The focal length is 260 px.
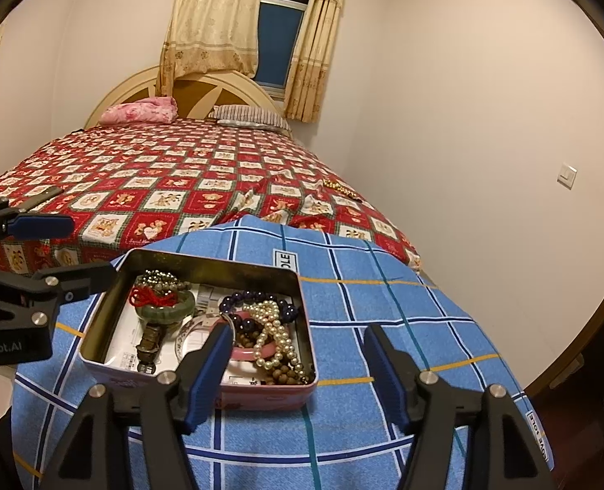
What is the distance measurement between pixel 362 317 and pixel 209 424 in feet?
0.72

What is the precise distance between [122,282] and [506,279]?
1.33 meters

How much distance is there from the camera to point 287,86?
190.1cm

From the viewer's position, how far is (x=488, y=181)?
3.284 feet

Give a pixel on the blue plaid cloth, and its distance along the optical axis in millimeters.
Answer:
(387, 312), 319 millimeters

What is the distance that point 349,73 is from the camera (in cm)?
198.8

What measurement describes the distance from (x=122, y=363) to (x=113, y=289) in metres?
0.07

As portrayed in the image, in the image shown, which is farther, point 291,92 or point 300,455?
point 291,92

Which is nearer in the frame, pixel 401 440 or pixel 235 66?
pixel 401 440

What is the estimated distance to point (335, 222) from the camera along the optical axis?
0.54m

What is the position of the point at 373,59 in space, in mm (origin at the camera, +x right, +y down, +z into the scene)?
(697, -1799, 1903)

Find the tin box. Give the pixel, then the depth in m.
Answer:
(262,399), 0.167 m

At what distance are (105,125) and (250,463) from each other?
2042mm

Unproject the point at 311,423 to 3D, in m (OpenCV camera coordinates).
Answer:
(0.009, 0.152, 0.178)

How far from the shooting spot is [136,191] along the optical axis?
0.46 meters

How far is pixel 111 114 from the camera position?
124.3 centimetres

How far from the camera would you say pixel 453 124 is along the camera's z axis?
1.19 m

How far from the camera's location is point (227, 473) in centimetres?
12.4

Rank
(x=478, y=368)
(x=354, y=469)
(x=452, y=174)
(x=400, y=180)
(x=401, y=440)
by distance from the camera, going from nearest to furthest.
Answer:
(x=354, y=469)
(x=401, y=440)
(x=478, y=368)
(x=452, y=174)
(x=400, y=180)
